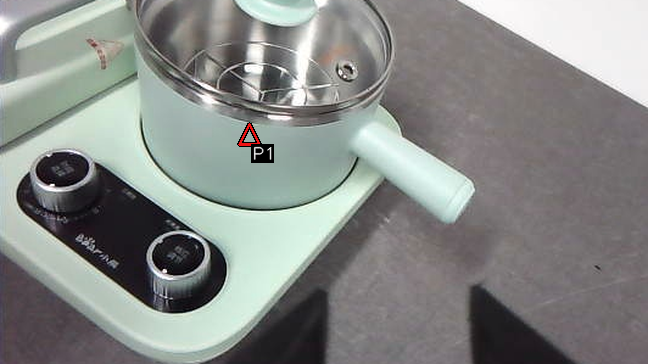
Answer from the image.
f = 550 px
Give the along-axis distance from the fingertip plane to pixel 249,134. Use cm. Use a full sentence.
Projected onto the approach axis, the distance from the fingertips to pixel 249,134 comes to 18.9 cm.
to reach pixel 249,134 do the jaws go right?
No.
